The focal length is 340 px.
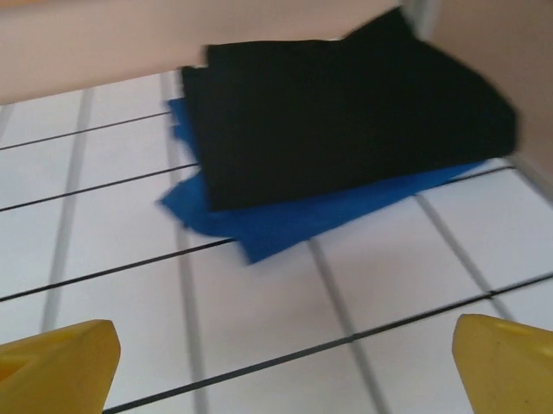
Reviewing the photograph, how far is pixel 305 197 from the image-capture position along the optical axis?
0.265 meters

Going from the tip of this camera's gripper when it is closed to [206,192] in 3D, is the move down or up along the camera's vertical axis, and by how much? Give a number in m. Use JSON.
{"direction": "up", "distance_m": 0.048}

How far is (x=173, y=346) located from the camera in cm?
22.3

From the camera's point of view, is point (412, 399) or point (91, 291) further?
point (91, 291)

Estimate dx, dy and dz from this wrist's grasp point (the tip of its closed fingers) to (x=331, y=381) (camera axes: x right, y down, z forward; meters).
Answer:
(0.031, 0.068, 0.110)

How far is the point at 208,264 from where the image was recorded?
26.2 cm

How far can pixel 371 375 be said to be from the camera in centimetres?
20.3

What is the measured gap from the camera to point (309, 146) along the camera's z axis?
11.41 inches

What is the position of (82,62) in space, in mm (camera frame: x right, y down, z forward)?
(-243, -187, 425)

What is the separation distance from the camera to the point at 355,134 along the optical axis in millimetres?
296

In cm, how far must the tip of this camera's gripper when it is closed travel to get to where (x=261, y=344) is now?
13.8

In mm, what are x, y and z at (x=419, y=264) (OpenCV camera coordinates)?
(105, 39, 248)

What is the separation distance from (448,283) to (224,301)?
0.519 ft

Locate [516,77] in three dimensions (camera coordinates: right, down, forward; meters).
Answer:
(0.251, -0.140, 0.353)

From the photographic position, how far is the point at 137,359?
0.219 metres

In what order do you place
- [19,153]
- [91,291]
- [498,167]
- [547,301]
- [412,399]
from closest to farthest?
[412,399] < [547,301] < [91,291] < [498,167] < [19,153]

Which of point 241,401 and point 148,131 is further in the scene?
point 148,131

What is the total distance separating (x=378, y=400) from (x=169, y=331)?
138 mm

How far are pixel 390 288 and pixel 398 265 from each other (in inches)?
0.83

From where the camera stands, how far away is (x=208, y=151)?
29.2 centimetres

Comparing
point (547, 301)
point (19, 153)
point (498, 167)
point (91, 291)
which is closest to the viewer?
point (547, 301)

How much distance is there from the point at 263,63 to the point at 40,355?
0.358m

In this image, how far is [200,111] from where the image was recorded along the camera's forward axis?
0.335 meters

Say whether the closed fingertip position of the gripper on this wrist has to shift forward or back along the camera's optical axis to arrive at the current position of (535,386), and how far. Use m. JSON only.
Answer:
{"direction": "back", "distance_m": 0.029}

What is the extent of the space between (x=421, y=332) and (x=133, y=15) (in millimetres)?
449

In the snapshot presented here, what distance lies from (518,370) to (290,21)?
0.485m
